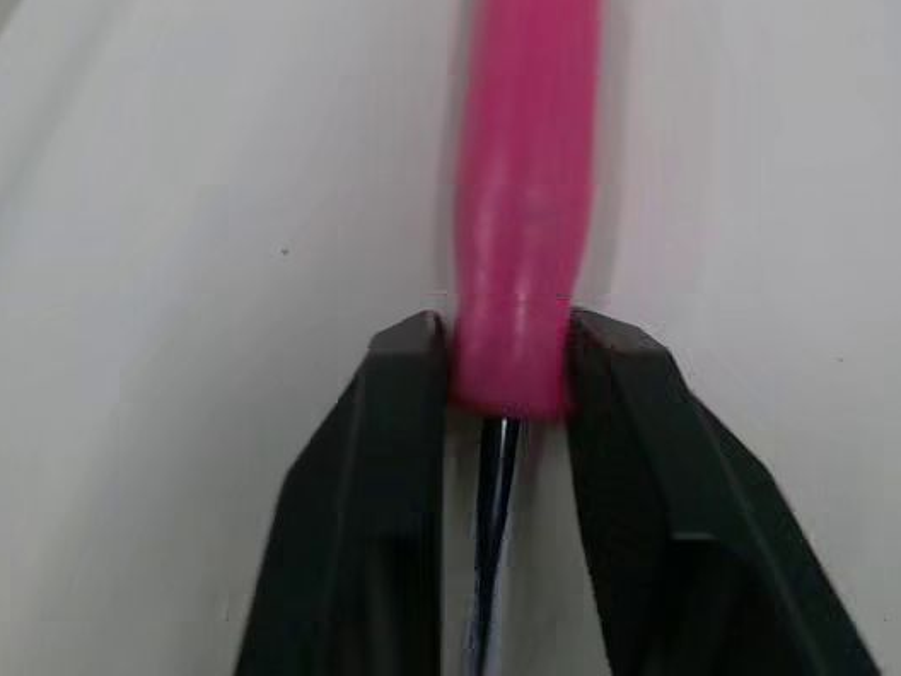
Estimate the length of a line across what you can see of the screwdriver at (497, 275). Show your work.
Physical size ≈ 1.6 cm
Opposite edges: (457, 273), (573, 279)
Apparent size = √((573 - 457)² + (279 - 273)²) = 116 px
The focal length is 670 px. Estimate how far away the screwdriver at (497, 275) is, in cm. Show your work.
Distance = focal length × physical size / apparent size = 670 × 1.6 / 116 = 9.2 cm
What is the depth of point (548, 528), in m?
0.090
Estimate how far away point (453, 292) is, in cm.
10.3
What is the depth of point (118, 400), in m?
0.100
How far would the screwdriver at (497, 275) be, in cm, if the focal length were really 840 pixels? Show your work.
Distance = focal length × physical size / apparent size = 840 × 1.6 / 116 = 11.6 cm
